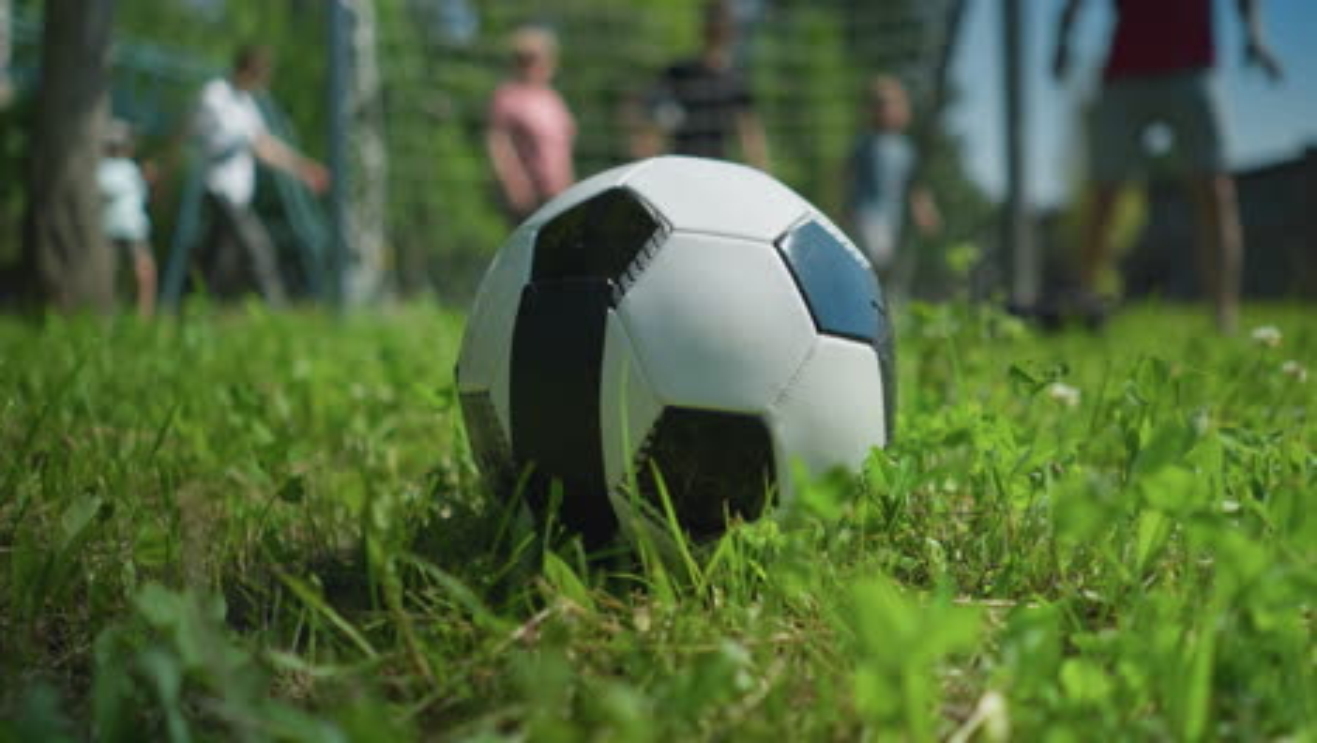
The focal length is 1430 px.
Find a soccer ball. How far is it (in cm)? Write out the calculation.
Location: (676, 350)
Endpoints: (462, 384), (885, 310)
Size in the image = √((885 - 462)² + (384 - 310)²) = 429 px
Real size ≈ 21.8 cm
Distance from the camera = focal length × real size / size in the image = 1430 × 21.8 / 429 = 72.7 cm
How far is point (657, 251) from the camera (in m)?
0.729
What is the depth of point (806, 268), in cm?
74.0
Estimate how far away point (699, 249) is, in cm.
73.0
